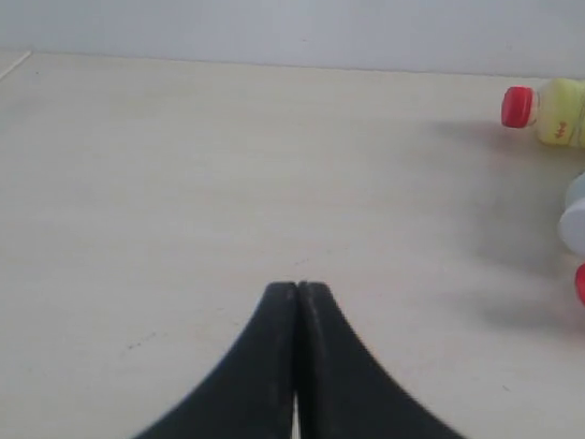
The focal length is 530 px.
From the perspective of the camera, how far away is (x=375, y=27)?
625mm

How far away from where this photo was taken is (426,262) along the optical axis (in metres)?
0.388

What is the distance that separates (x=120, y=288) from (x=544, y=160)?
15.46 inches

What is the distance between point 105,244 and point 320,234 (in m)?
0.162

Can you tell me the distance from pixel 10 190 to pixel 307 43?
37.6cm

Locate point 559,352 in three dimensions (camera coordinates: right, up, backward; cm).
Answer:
(16.2, -8.0, -32.8)

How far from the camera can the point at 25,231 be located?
411 mm

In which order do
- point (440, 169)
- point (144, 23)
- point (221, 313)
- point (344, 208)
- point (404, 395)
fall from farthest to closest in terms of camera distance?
point (144, 23), point (440, 169), point (344, 208), point (221, 313), point (404, 395)

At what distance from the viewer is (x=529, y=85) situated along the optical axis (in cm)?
63.4

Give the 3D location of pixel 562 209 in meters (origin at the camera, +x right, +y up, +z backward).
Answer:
(0.224, 0.008, -0.440)

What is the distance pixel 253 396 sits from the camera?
75 mm

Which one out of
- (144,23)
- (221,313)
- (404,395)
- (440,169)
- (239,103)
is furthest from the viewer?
(144,23)

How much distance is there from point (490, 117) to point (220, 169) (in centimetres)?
29.9

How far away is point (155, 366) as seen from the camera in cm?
31.9

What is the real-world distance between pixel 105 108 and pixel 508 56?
1.566 feet

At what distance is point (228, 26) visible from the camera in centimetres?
63.9

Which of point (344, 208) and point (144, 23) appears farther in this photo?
point (144, 23)

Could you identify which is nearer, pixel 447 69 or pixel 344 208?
pixel 344 208

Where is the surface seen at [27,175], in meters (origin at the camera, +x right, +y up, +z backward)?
(-0.232, 0.039, -0.467)

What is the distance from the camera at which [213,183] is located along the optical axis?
463 mm

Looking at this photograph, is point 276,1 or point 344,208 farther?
point 276,1

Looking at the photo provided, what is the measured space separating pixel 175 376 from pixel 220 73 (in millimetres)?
428

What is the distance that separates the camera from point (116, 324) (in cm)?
34.2
